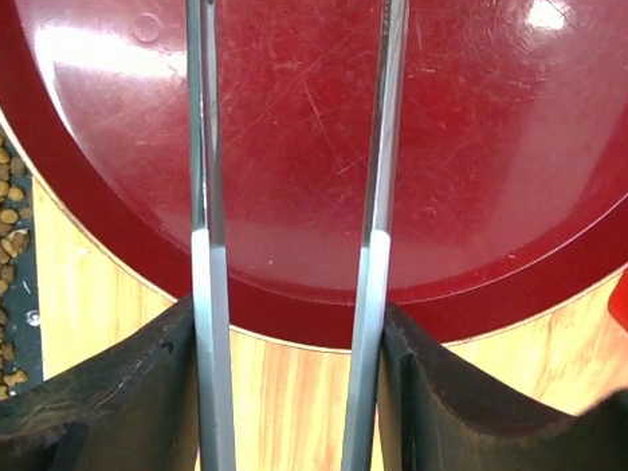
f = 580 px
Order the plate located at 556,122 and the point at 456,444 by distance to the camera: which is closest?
The nearer one is the point at 456,444.
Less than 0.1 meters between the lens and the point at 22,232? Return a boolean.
false
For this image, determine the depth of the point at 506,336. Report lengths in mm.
293 millimeters.
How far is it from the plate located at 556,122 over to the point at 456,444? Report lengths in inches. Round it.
Around 8 inches.
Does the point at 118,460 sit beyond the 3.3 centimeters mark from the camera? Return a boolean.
true
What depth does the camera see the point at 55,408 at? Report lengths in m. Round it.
The camera is 0.08 meters from the point at 55,408.
